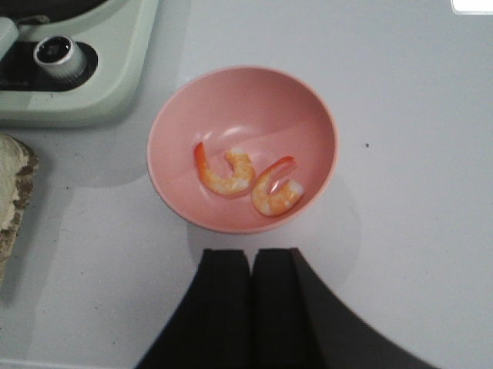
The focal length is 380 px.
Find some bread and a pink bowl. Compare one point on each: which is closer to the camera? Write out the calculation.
Bread: pixel (19, 161), depth ≈ 29.0 cm
Pink bowl: pixel (257, 109), depth ≈ 32.0 cm
Compare the depths: 29.0 < 32.0
Closer to the camera: bread
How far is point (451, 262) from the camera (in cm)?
27.8
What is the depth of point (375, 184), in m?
0.308
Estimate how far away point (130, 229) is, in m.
0.308
